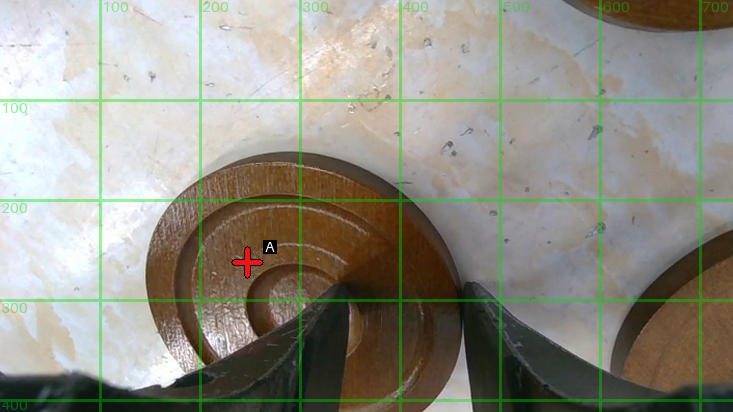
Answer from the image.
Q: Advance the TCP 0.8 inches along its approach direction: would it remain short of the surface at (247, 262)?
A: No
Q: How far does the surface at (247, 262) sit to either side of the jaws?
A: 2.1 inches left
